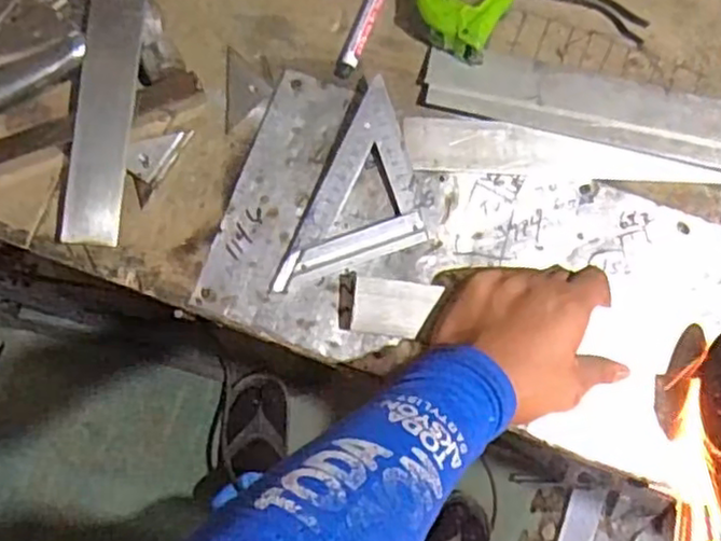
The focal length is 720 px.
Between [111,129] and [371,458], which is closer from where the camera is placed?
[371,458]

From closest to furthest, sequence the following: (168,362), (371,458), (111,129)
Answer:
(371,458), (111,129), (168,362)

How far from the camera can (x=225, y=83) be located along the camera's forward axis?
54.2 centimetres

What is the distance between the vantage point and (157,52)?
20.61 inches

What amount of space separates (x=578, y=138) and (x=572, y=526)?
92.6 cm

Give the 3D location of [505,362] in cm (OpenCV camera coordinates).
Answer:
(8.9, 5.6, 43.7)

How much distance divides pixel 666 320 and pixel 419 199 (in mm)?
197

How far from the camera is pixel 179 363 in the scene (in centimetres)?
128.2

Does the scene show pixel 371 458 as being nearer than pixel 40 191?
Yes

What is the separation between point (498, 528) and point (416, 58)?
940mm

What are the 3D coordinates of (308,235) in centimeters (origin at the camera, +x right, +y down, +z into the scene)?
(-3.7, -2.5, 52.0)

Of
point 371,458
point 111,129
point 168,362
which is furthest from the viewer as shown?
point 168,362

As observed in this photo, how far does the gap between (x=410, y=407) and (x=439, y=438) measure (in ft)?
0.077

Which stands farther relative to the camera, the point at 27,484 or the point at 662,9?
the point at 27,484

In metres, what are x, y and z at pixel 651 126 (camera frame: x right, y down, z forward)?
(0.214, -0.106, 0.525)

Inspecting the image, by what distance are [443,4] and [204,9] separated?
0.599 ft

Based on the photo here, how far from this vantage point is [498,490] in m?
1.236

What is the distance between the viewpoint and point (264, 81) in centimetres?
54.2

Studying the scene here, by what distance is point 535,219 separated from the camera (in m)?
0.526

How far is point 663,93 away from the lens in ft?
1.738

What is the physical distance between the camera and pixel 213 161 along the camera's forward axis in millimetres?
537

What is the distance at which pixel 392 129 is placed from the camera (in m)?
0.519

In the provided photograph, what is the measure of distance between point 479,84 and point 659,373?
24.3 centimetres
